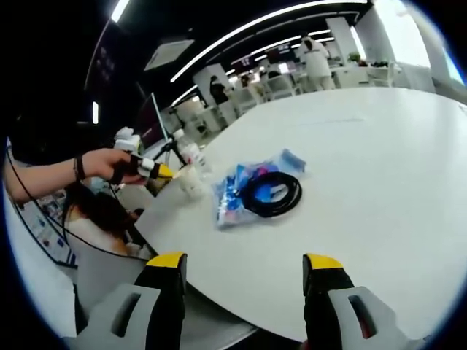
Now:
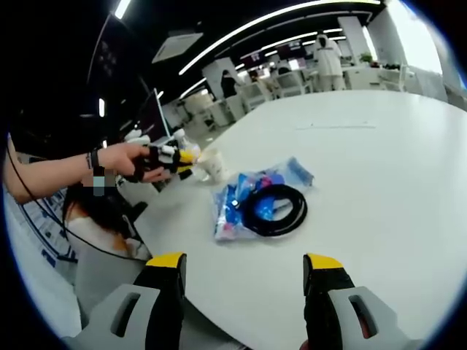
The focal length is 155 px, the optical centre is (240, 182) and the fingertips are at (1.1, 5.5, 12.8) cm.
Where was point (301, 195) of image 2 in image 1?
[295, 179]
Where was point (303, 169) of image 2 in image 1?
[295, 157]
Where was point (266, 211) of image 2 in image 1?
[264, 195]
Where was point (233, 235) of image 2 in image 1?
[235, 219]
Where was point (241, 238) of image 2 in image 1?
[243, 221]
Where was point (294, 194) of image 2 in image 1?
[289, 179]
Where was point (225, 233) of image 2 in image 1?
[227, 218]
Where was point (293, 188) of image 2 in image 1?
[288, 174]
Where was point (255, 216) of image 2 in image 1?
[255, 200]
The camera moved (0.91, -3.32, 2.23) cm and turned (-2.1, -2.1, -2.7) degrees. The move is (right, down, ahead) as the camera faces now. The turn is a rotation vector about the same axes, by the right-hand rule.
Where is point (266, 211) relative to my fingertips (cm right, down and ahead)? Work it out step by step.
In image 1: (264, 195)
Lens distortion: small
Without the rotation = (264, 195) rotated by (2.1, 2.1, 2.7) degrees = (269, 191)
Parallax in y = 191 − 211 = -20 px
Pixels from centre = 191 − 182 = 9 px
Depth = (focal length × move down − pixels from centre × move ahead) ÷ parallax = (155 × (-3.32) − 9 × 2.23) ÷ (-20) = (-514.6 − 20.07) ÷ (-20) = -534.67 ÷ (-20) = 26.7 cm
Right of the camera = (x − centre x) × depth ÷ focal length = (266 − 240) × 26.7 ÷ 155 = 4.5 cm
Down from the camera = (y − centre y) × depth ÷ focal length = (211 − 182) × 26.7 ÷ 155 = 5.0 cm
From the fingertips = (right, down, depth) − fingertips = (4.5, 5.0, 26.7) − (1.1, 5.5, 12.8) = (3.4, -0.5, 13.9) cm
Would the fingertips close on that exact spot? no
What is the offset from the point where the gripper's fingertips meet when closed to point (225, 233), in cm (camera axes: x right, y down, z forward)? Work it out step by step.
In image 1: (227, 218)
Lens distortion: small
Without the rotation = (227, 218) rotated by (2.1, 2.1, 2.7) degrees = (231, 211)
Parallax in y = 211 − 233 = -22 px
Pixels from centre = 211 − 182 = 29 px
Depth = (focal length × move down − pixels from centre × move ahead) ÷ parallax = (155 × (-3.32) − 29 × 2.23) ÷ (-22) = (-514.6 − 64.67) ÷ (-22) = -579.27 ÷ (-22) = 26.3 cm
Right of the camera ≈ -2.8 cm
Down from the camera ≈ 9.2 cm
From the fingertips = (right, down, depth) − fingertips = (-2.8, 9.2, 26.3) − (1.1, 5.5, 12.8) = (-3.9, 3.7, 13.5) cm
Would the fingertips close on that exact spot? no
